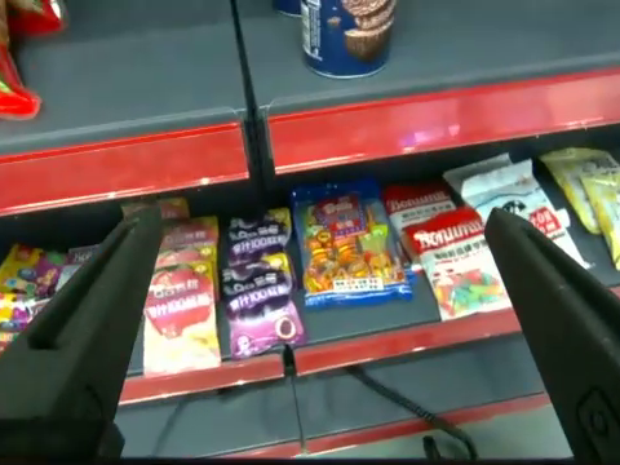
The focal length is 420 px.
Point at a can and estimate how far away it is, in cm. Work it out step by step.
Position in the image: (345, 25)
Edges: (302, 38), (389, 38)
Size in pixels = 389 - 302 = 87 px
Physical size ≈ 6.1 cm
Depth = focal length * physical size / size in pixels = 420 * 6.1 / 87 = 29.4 cm
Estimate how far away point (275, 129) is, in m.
0.289
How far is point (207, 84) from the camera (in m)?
0.313
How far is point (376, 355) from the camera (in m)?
0.645
